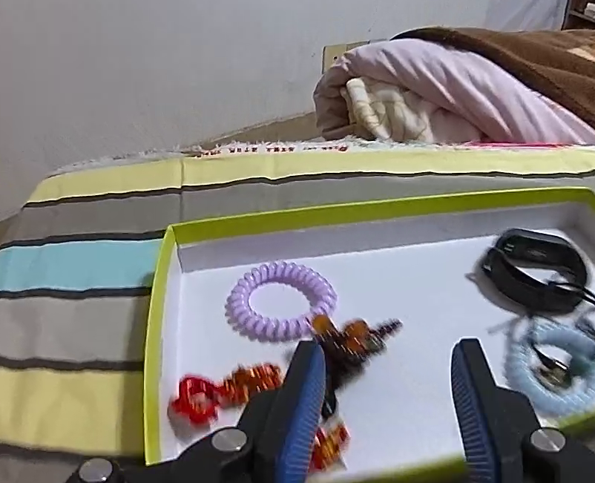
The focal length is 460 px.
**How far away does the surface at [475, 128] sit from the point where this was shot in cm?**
It's roughly 55.4 centimetres from the lens.

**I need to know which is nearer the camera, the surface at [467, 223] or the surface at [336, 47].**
The closer one is the surface at [467, 223].

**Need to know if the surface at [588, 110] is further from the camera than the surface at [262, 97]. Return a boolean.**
False

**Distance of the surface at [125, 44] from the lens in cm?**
Approximately 102.9 centimetres.

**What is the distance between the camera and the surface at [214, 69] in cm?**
Depth: 120.3 centimetres.

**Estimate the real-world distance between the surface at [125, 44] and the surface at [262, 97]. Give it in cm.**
Looks like 46.2 centimetres.

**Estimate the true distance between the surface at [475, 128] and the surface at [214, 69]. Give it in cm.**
87.0 centimetres or so.

